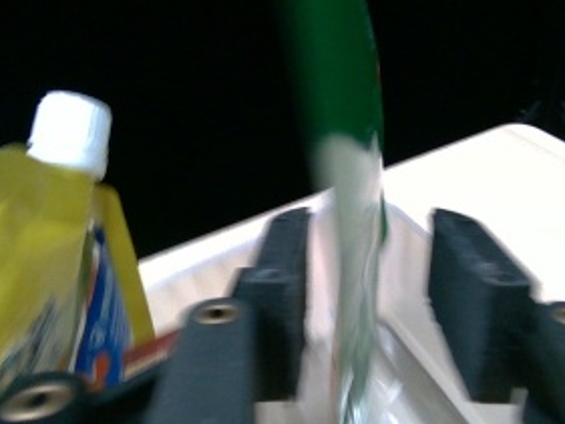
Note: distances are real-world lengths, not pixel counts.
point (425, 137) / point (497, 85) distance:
24 cm.
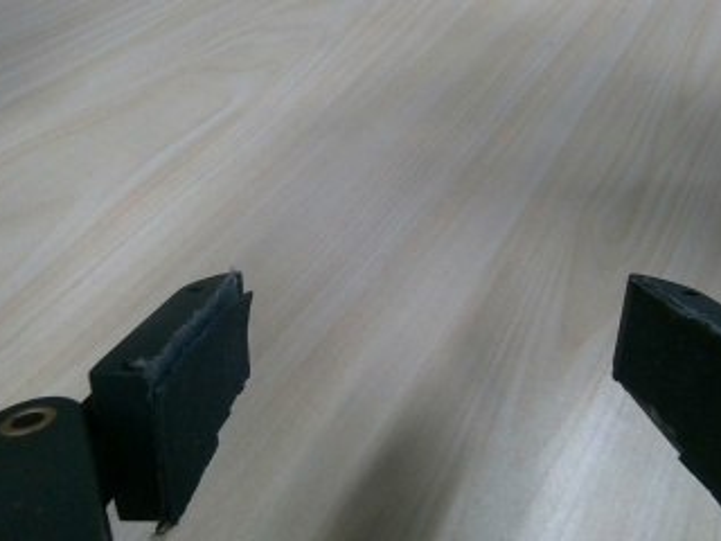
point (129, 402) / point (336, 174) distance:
13 cm.
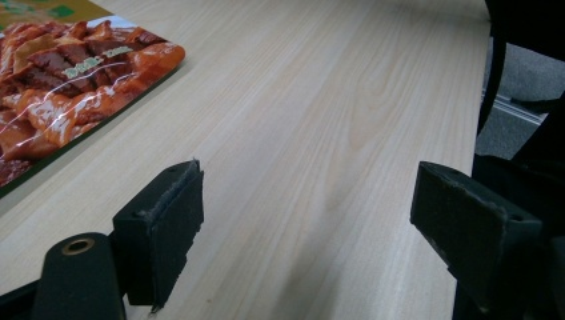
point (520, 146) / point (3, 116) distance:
136 cm.
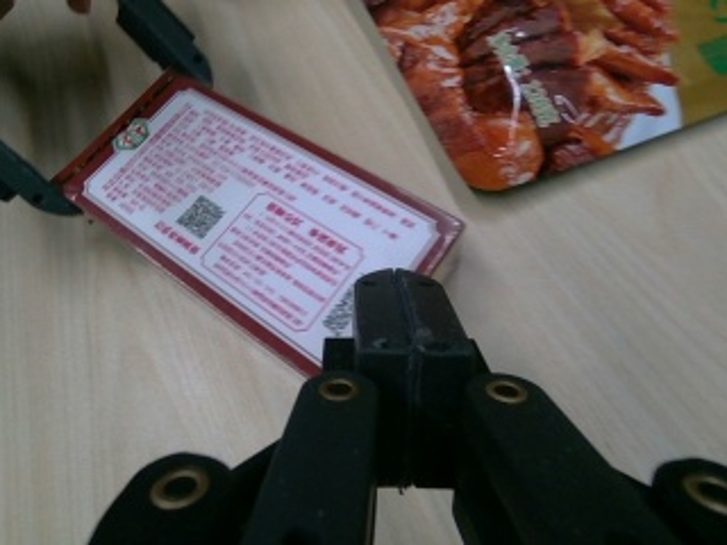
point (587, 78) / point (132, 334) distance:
18 cm.
